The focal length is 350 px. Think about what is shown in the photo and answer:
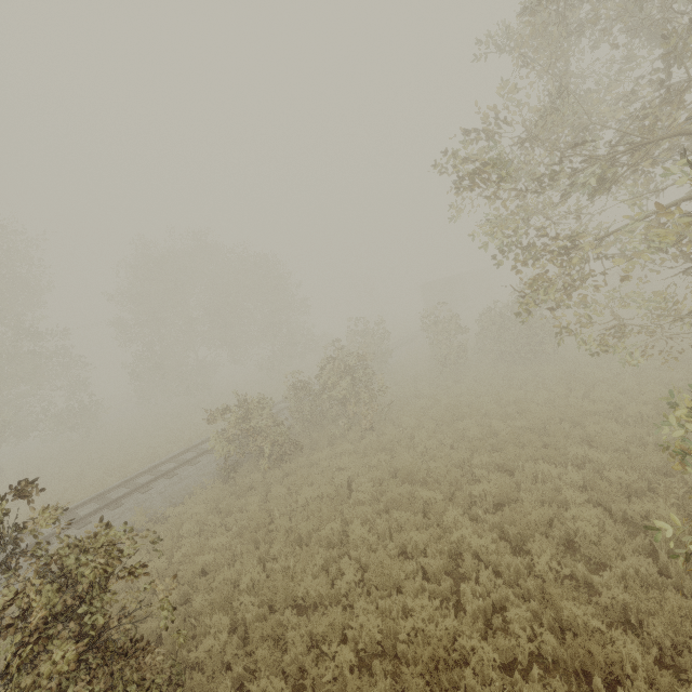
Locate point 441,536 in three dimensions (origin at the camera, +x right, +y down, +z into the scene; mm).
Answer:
(2192, 4372, 7926)

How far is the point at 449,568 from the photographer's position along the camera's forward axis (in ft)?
23.4

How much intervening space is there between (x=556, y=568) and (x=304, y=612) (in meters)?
4.89

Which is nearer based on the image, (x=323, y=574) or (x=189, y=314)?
(x=323, y=574)

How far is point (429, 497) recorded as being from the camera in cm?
927

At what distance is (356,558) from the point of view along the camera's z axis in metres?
7.92

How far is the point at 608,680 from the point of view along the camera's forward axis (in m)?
4.66

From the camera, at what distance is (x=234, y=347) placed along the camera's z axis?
3105 cm

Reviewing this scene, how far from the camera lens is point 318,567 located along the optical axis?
7.80 m

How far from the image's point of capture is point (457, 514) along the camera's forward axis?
8.03 meters

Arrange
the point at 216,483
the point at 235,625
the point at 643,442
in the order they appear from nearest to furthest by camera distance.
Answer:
1. the point at 235,625
2. the point at 643,442
3. the point at 216,483

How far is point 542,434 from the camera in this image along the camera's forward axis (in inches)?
447

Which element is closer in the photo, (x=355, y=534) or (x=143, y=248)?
(x=355, y=534)

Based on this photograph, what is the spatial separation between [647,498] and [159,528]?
43.2ft

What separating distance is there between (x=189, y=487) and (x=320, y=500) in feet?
19.1

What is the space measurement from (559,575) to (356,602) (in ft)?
12.8

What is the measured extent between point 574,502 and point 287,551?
6766 mm

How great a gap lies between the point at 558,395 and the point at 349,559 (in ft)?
33.2

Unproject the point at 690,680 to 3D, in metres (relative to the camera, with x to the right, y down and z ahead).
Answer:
(4.51, 4.38, 4.53)

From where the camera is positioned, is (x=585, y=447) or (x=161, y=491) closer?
(x=585, y=447)

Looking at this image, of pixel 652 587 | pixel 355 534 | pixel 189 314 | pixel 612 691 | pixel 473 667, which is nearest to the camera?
pixel 612 691

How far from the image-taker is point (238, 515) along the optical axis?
10969 mm

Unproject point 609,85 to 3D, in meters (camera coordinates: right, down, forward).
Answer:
(6.27, -6.19, 8.24)
